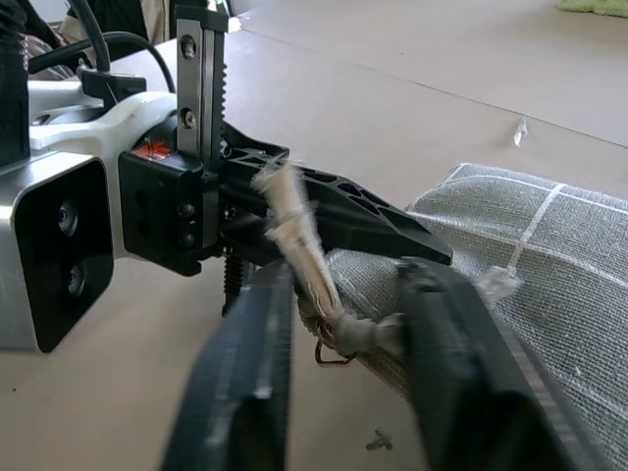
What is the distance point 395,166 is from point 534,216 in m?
0.119

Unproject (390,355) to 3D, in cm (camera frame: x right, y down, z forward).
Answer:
(1.8, 2.7, 8.6)

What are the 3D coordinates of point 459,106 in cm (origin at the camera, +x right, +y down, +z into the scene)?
(11.0, -9.4, 28.1)

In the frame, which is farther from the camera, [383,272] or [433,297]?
[383,272]

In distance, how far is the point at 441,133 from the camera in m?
0.257

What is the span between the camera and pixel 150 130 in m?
0.132

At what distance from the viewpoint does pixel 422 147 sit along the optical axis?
24.8 cm

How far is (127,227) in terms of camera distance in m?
0.131

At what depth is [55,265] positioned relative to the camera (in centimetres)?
9.6

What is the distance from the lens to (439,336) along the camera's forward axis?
0.219 feet

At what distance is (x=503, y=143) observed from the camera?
24.1 cm

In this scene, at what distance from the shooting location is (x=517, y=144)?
0.239 m

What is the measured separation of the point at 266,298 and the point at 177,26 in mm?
86

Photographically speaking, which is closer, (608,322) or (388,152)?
(608,322)

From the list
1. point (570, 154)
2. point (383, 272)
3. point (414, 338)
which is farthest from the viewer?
point (570, 154)

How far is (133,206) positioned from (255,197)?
1.57 inches

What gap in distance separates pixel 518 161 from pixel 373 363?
188 mm

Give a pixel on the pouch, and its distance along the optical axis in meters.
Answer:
[531, 255], 0.111 meters
